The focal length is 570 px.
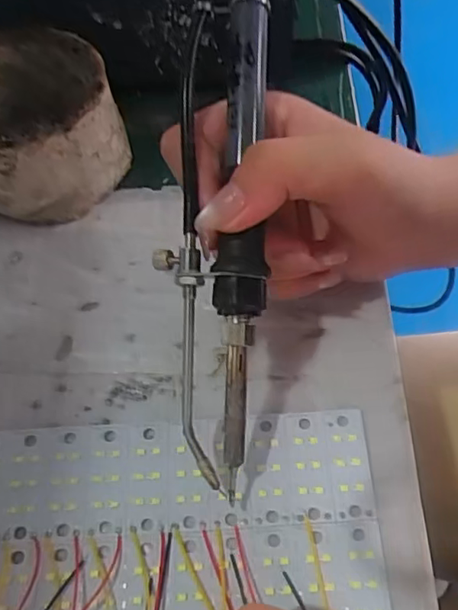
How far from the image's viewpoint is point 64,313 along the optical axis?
264mm

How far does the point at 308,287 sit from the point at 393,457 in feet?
0.257

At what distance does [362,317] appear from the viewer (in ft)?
0.850

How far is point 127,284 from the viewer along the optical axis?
0.273 metres

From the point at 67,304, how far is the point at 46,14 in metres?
0.148

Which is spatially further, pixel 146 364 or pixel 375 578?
pixel 146 364

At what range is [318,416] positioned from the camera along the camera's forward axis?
0.231 m

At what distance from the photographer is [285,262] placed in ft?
0.728

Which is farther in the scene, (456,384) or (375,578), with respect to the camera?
(456,384)

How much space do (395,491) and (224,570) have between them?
0.239 feet

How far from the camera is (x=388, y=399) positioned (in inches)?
9.20

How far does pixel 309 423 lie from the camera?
9.05 inches

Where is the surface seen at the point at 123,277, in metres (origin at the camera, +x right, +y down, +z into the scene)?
(-0.050, -0.012, 0.276)

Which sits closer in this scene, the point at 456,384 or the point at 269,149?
the point at 269,149

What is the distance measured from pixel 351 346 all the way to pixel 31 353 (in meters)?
0.142

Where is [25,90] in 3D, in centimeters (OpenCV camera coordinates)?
(-10.7, -11.2, 32.4)

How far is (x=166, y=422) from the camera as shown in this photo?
0.768 ft

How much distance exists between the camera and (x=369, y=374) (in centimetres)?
24.3

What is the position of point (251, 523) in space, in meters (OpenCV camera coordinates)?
(0.009, 0.084, 0.210)

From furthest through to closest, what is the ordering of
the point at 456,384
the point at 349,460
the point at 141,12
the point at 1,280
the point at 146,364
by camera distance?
the point at 456,384 > the point at 141,12 > the point at 1,280 > the point at 146,364 > the point at 349,460

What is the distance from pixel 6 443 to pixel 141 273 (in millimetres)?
98

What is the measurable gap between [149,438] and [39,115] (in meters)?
0.201

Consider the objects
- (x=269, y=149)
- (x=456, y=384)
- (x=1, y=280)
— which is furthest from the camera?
(x=456, y=384)
